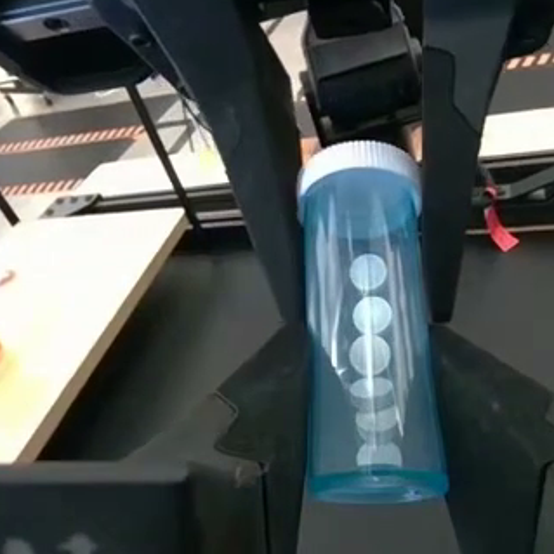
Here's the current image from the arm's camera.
If a crop mistakenly cut the blue bottle @ column 374, row 455 out of the photo, which half was kept, left or right? Left
For the blue bottle @ column 374, row 455 to come early in a sideways sweep across the picture, which side should the sweep start on, right or left? Right
